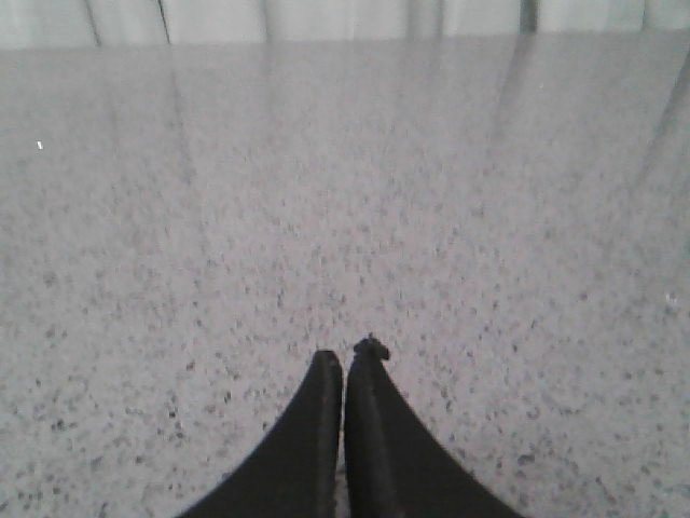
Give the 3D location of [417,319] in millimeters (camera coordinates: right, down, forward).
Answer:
(27, 31, 200)

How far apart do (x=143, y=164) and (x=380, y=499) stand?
28.8 cm

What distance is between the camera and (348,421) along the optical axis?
0.328 feet

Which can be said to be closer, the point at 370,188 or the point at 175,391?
the point at 175,391

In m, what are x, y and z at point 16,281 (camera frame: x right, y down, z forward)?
(-0.136, 0.018, 0.221)

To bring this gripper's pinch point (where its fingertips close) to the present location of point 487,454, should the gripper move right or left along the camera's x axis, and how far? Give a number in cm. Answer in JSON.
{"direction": "right", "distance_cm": 4.1}

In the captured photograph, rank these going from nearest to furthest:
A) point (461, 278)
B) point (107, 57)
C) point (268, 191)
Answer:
point (461, 278), point (268, 191), point (107, 57)

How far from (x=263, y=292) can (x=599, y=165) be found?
0.216 m

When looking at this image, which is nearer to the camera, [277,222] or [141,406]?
[141,406]

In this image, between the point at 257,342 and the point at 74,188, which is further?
the point at 74,188

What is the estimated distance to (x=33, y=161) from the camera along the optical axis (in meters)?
0.317

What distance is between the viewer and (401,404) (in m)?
0.090

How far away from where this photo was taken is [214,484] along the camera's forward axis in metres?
0.146

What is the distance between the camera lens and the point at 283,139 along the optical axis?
346mm

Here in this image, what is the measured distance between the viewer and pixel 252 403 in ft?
0.553

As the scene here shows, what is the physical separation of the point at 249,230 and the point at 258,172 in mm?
63

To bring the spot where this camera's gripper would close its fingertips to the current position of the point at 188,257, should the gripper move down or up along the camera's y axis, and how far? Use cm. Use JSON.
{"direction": "up", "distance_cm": 2.4}

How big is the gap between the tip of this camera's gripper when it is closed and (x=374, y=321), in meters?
0.084

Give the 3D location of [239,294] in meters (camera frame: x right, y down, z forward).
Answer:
(-0.042, 0.023, 0.213)

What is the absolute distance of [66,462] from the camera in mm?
151

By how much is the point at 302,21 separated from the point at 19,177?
0.376 metres

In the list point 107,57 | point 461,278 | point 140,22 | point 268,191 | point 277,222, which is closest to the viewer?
point 461,278

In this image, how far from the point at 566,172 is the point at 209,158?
0.209 meters

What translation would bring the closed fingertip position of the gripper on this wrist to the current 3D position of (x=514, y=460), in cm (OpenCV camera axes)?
(4.8, 3.0, 3.5)

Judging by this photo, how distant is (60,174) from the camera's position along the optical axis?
0.995 feet

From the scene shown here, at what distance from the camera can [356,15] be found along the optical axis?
57.6 cm

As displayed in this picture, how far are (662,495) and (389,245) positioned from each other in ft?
0.443
